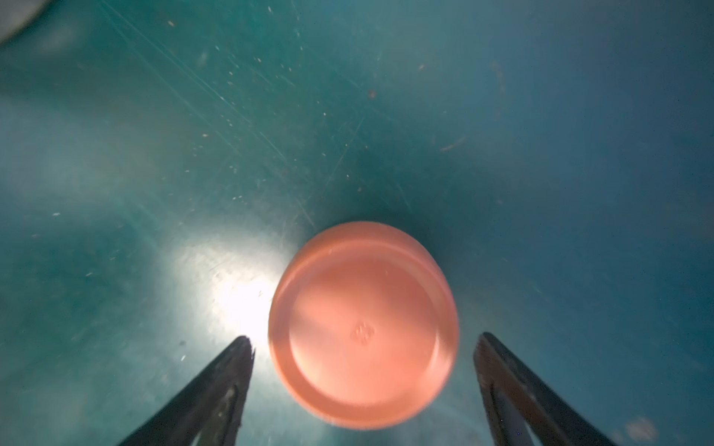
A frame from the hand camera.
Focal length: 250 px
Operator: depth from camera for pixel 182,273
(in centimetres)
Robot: Roughly 12.5 centimetres.
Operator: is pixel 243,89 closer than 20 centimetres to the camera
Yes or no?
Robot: yes
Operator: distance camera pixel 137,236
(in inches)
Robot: It's roughly 4.8 inches from the lens.
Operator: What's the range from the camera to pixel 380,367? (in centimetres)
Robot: Estimated at 10.5 centimetres.
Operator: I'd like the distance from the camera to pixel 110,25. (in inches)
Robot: Around 4.3 inches.
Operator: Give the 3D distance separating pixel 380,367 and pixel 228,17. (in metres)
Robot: Straight line: 0.155 metres.
